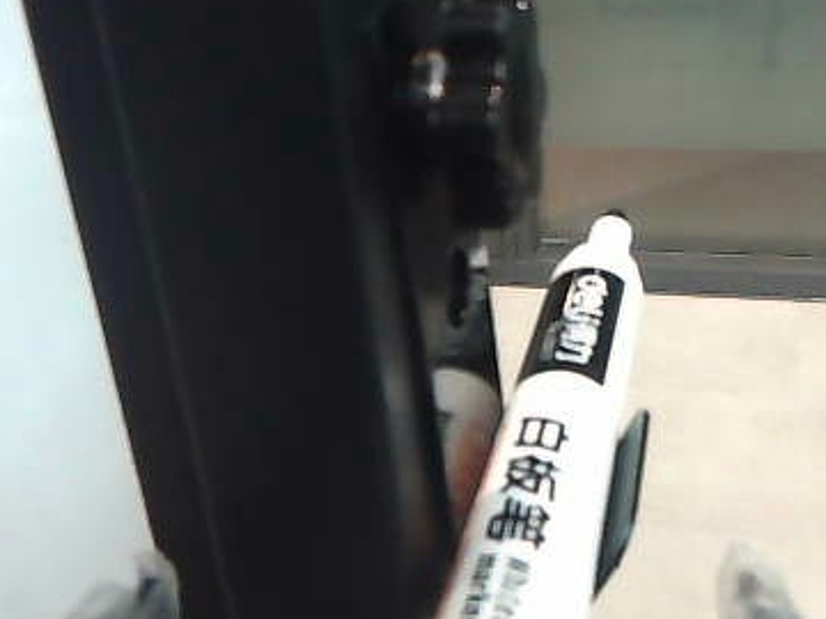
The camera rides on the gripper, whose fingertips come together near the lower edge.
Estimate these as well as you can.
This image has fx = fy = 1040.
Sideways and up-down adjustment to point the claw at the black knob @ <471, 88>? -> 0.1 cm right, 3.8 cm up
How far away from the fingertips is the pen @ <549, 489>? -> ~2.6 cm
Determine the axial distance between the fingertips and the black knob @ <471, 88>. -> ~2.8 cm
